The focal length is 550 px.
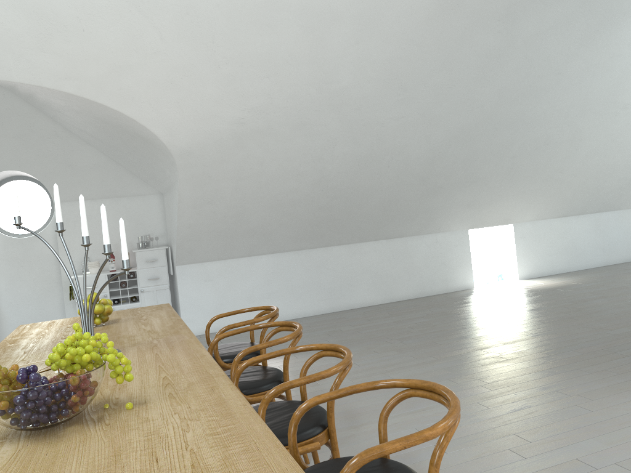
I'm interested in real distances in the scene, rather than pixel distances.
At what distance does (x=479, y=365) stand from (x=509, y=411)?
3.35 feet

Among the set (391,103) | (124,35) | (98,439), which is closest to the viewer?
(98,439)

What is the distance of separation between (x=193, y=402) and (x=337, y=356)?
0.96m

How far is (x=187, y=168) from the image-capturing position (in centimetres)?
554

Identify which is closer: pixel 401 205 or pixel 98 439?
pixel 98 439

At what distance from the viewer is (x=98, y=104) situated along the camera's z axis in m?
4.67

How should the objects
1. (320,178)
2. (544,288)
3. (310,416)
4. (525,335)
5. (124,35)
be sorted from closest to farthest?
(310,416)
(124,35)
(525,335)
(320,178)
(544,288)

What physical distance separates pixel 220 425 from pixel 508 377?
3150 mm

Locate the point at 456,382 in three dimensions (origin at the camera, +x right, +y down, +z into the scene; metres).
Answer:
(1.05, 1.21, 4.06)

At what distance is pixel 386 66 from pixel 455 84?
3.02ft

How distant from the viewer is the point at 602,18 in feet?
18.3

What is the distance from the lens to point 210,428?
145 cm

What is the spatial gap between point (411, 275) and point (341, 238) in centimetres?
131

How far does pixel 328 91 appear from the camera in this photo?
5268mm

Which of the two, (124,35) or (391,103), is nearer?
(124,35)

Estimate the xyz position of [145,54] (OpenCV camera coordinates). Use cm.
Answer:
(-136, -133, 438)

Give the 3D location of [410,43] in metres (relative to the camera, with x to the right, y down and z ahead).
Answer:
(0.88, -1.65, 5.09)

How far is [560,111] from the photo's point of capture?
6624mm

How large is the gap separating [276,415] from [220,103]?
10.9 ft

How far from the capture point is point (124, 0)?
13.1 feet

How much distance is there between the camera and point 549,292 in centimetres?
730

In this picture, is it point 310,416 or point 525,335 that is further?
point 525,335

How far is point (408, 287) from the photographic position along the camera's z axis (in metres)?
7.97
